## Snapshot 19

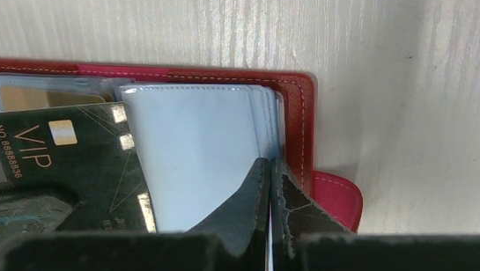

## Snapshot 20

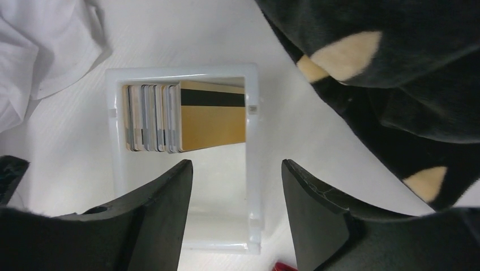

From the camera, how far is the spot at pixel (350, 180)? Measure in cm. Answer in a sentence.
Relative to the camera, the spot at pixel (350, 180) sits at a depth of 26.0 cm.

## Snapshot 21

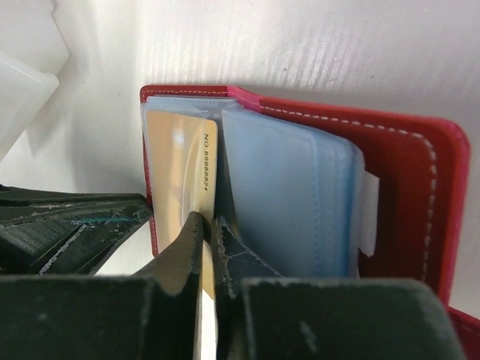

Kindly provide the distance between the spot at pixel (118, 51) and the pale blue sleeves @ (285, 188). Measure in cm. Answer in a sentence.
The distance of the spot at pixel (118, 51) from the pale blue sleeves @ (285, 188) is about 12.5 cm.

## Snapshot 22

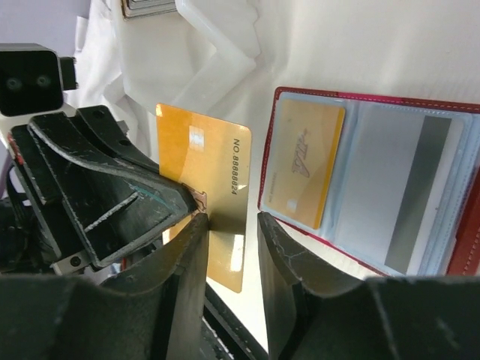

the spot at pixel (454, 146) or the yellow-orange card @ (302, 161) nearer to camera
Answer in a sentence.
Between the spot at pixel (454, 146) and the yellow-orange card @ (302, 161), the one more in the foreground is the spot at pixel (454, 146).

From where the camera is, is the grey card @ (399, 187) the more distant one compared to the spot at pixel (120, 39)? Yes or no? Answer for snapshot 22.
No.

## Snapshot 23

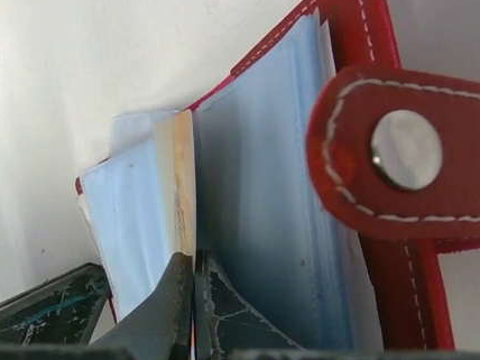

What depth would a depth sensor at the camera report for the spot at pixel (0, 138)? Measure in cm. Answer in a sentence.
The estimated depth of the spot at pixel (0, 138) from the camera is 25.3 cm.

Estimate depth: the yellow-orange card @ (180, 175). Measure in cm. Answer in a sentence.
From the viewpoint of this photo, the yellow-orange card @ (180, 175) is 13.5 cm away.

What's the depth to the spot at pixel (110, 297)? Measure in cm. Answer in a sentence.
The spot at pixel (110, 297) appears at a camera distance of 20.2 cm.

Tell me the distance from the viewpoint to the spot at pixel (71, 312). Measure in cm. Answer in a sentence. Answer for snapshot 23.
The spot at pixel (71, 312) lies at roughly 19.4 cm from the camera.

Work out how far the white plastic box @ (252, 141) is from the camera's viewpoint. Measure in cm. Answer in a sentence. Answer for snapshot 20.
The white plastic box @ (252, 141) is at a depth of 18.8 cm.

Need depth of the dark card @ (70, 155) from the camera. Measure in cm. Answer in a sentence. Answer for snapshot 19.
Relative to the camera, the dark card @ (70, 155) sits at a depth of 16.5 cm.

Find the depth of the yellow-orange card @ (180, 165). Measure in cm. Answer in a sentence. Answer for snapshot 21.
Looking through the camera, the yellow-orange card @ (180, 165) is about 15.3 cm away.

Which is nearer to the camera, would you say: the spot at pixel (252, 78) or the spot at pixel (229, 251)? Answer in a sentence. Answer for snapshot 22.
Between the spot at pixel (229, 251) and the spot at pixel (252, 78), the nearer to the camera turns out to be the spot at pixel (229, 251).

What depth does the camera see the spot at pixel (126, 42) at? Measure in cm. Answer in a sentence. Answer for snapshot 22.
The depth of the spot at pixel (126, 42) is 31.2 cm.

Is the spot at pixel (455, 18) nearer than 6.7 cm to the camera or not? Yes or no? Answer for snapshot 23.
No.

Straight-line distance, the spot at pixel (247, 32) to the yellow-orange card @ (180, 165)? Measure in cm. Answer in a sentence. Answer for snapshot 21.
The straight-line distance between the spot at pixel (247, 32) and the yellow-orange card @ (180, 165) is 6.5 cm.

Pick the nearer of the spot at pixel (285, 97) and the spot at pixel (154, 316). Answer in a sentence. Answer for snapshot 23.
Between the spot at pixel (285, 97) and the spot at pixel (154, 316), the lens is nearest to the spot at pixel (154, 316).

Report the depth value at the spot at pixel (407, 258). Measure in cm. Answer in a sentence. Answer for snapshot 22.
The spot at pixel (407, 258) is at a depth of 17.8 cm.

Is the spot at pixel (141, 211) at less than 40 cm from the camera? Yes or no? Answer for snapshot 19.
Yes.

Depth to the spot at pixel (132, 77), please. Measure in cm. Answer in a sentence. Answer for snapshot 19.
The estimated depth of the spot at pixel (132, 77) from the camera is 15.9 cm.

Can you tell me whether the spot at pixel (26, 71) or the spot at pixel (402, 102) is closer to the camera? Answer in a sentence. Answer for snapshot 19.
Comparing the spot at pixel (26, 71) and the spot at pixel (402, 102), the smaller distance from the camera belongs to the spot at pixel (402, 102).

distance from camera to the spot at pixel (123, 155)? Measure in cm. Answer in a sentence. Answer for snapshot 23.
The spot at pixel (123, 155) lies at roughly 17.9 cm from the camera.

